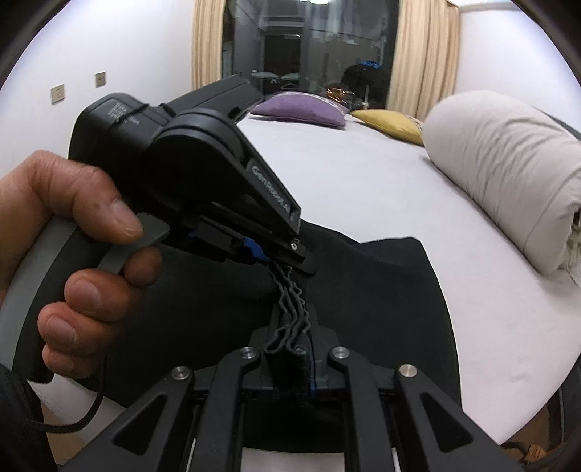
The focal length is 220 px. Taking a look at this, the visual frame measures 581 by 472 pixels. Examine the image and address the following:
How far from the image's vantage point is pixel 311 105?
723mm

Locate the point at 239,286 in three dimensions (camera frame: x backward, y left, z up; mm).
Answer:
(-183, 43, -29)

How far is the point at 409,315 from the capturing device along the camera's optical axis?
0.169 metres

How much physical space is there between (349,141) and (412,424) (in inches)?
27.64

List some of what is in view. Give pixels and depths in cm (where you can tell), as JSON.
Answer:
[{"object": "yellow pillow", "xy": [389, 123], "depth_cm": 78.0}, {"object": "purple pillow", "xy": [301, 111], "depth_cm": 73.5}, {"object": "pants", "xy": [381, 301], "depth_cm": 18.0}, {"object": "rolled beige duvet", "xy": [508, 174]}]

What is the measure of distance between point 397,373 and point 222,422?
0.061 metres

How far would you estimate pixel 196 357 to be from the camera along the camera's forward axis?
138 millimetres

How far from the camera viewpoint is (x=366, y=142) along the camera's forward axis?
2.054ft

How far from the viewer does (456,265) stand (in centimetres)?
25.2

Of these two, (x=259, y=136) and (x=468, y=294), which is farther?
(x=259, y=136)

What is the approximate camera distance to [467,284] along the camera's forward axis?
22.6cm

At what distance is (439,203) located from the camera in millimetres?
377

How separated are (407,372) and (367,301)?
0.117 metres

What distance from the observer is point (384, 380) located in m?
0.067

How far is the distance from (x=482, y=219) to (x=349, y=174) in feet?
1.056

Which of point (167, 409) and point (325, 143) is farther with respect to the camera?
point (325, 143)

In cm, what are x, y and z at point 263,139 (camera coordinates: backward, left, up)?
(-55.7, 7.6, 30.6)

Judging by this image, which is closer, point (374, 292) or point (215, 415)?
point (215, 415)
